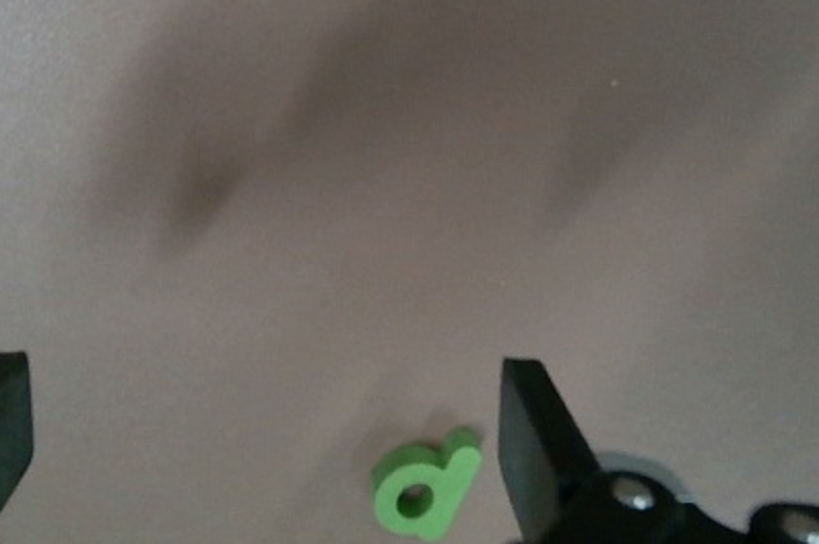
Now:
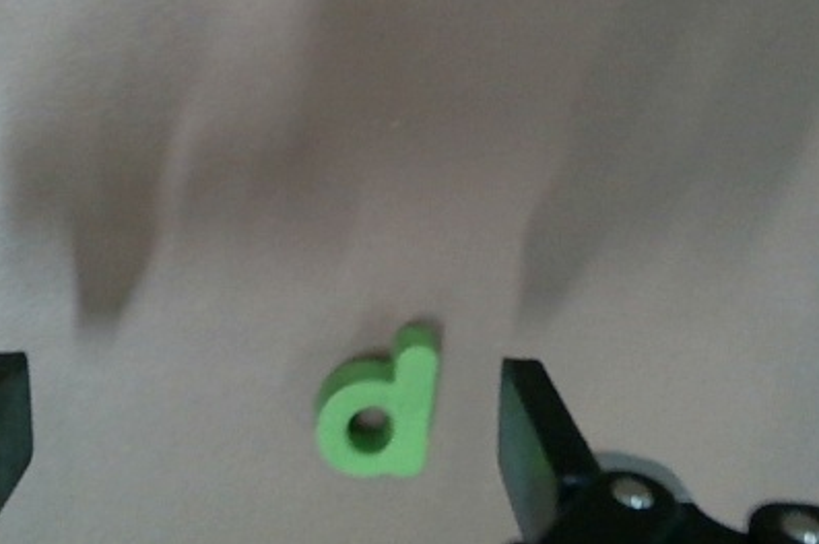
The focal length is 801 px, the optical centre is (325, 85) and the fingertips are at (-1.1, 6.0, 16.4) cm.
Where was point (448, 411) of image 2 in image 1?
[470, 497]
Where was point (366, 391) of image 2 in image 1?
[420, 471]
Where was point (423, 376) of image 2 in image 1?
[468, 469]
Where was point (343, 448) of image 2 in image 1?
[392, 510]
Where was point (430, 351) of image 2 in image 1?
[476, 451]
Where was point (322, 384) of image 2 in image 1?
[383, 457]
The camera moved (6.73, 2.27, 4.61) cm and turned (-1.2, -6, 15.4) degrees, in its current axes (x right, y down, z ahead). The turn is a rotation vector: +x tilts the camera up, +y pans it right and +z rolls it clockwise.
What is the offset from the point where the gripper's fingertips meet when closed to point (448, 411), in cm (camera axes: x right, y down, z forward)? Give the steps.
In image 1: (470, 497)
Lens distortion: small
With the camera's turn undone = (470, 497) rotated by (1.2, 6, -15.4) degrees = (661, 423)
Parallax in x = 661 - 448 = 213 px
Pixels from centre = 661 - 325 = 336 px
Depth = (focal length * move right - pixels from centre * move ahead) / parallax = (801 * 6.73 - 336 * 4.61) / 213 = (5390.73 - 1548.96) / 213 = 3841.77 / 213 = 18.0 cm
Right of the camera = (x - centre x) * depth / focal length = (448 - 325) * 18.0 / 801 = 2.8 cm
Down from the camera = (y - centre y) * depth / focal length = (411 - 85) * 18.0 / 801 = 7.3 cm
Offset = (right, down, depth) - fingertips = (2.8, 7.3, 18.0) - (-1.1, 6.0, 16.4) = (3.9, 1.3, 1.6) cm
Would the fingertips close on that exact spot? maybe
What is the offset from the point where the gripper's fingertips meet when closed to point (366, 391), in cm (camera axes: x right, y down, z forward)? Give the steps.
In image 1: (420, 471)
Lens distortion: small
With the camera's turn undone = (420, 471) rotated by (1.2, 6, -15.4) degrees = (603, 409)
Parallax in x = 603 - 366 = 237 px
Pixels from centre = 603 - 325 = 278 px
Depth = (focal length * move right - pixels from centre * move ahead) / parallax = (801 * 6.73 - 278 * 4.61) / 237 = (5390.73 - 1281.58) / 237 = 4109.15 / 237 = 17.3 cm
Right of the camera = (x - centre x) * depth / focal length = (366 - 325) * 17.3 / 801 = 0.9 cm
Down from the camera = (y - centre y) * depth / focal length = (391 - 85) * 17.3 / 801 = 6.6 cm
Offset = (right, down, depth) - fingertips = (0.9, 6.6, 17.3) - (-1.1, 6.0, 16.4) = (2.0, 0.6, 0.9) cm
Would the fingertips close on that exact spot? maybe
